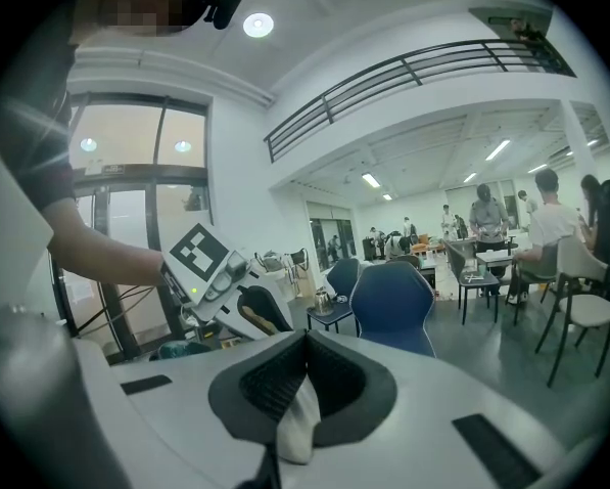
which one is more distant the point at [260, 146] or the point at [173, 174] point at [260, 146]
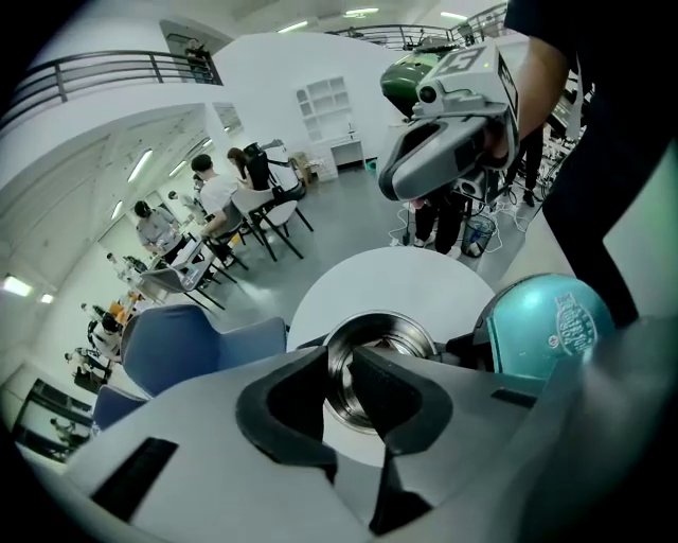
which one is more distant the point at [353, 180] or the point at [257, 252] point at [353, 180]
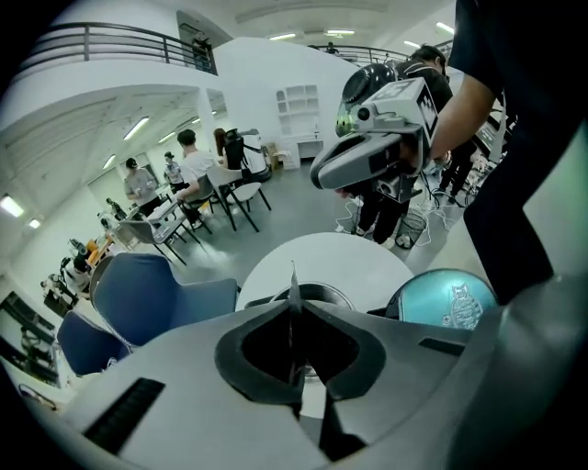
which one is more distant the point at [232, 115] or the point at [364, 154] point at [232, 115]
